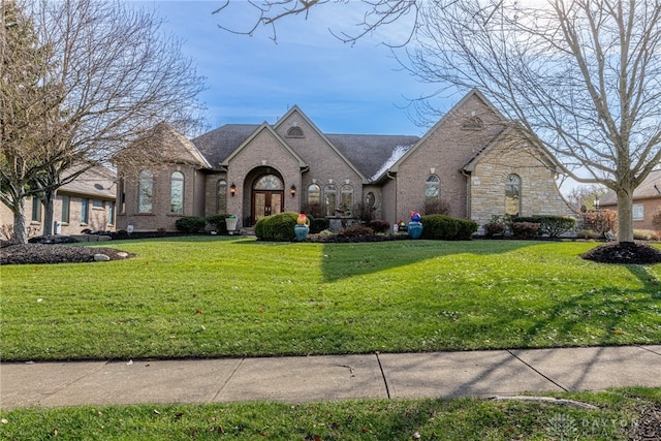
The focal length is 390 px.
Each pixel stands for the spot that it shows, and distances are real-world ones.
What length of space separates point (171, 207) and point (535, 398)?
21987mm

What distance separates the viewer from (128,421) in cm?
309

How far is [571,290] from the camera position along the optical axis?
7.36 m

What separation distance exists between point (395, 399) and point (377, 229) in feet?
57.7

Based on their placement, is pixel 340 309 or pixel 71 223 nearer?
pixel 340 309

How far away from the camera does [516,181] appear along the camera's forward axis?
21.2 metres

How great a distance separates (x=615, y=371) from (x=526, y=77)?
22.1 ft

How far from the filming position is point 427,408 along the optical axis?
3215 millimetres

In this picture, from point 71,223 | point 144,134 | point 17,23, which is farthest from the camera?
point 71,223

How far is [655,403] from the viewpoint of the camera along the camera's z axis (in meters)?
3.26

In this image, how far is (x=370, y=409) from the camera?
3.21 metres

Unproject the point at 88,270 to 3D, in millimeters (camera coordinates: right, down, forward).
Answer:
(-5633, 1153, 9133)

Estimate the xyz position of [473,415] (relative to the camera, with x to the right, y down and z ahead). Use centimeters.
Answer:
(111, 152, 306)

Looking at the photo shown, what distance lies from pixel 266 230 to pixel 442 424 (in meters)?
14.1

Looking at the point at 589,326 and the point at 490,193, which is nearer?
the point at 589,326

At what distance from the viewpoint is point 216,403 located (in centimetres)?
342

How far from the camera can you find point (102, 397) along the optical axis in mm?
3674

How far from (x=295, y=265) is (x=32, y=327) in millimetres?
5684

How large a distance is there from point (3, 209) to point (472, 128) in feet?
80.6

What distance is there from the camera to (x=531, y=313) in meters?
6.23

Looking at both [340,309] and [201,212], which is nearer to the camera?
[340,309]

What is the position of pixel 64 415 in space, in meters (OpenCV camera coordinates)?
(-2.17, 1.59, 3.20)

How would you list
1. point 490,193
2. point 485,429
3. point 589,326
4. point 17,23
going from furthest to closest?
point 490,193, point 17,23, point 589,326, point 485,429
